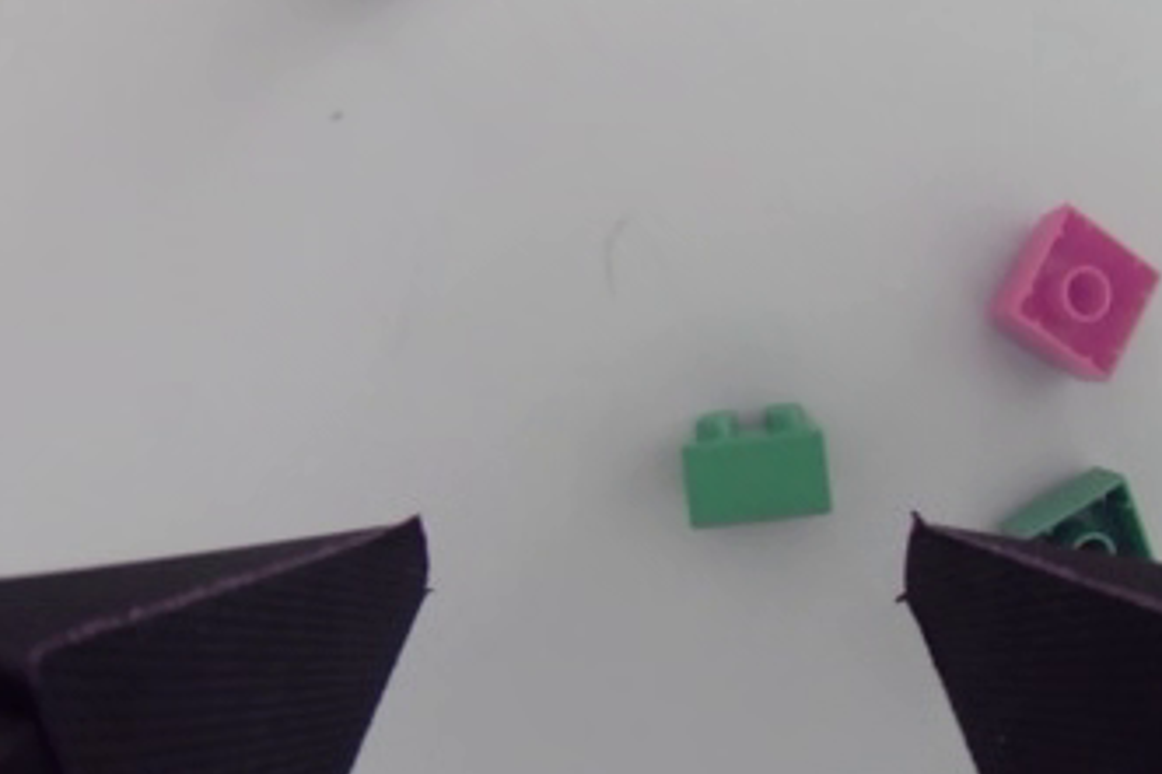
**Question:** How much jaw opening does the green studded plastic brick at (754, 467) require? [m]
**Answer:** 0.021 m.

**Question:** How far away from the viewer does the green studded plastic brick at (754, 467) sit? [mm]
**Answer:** 169 mm.

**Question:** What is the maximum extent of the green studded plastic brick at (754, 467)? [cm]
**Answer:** 3.1 cm.

